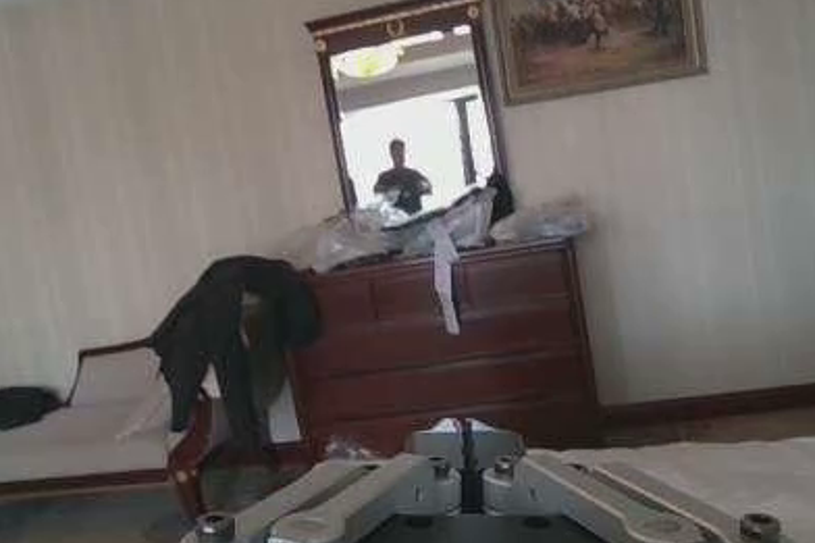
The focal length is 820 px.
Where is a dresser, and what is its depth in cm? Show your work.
Pixel: (383, 371)
Edge pixels: (289, 370), (587, 341)
Size in pixels = sqrt((587 - 289)**2 + (370 - 341)**2) = 299 px
Real size ~ 115.6 cm
Distance from the camera = focal length * real size / size in pixels = 820 * 115.6 / 299 = 317.0 cm
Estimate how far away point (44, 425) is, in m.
3.582
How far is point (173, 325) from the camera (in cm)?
300.3
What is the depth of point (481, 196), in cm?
306.7
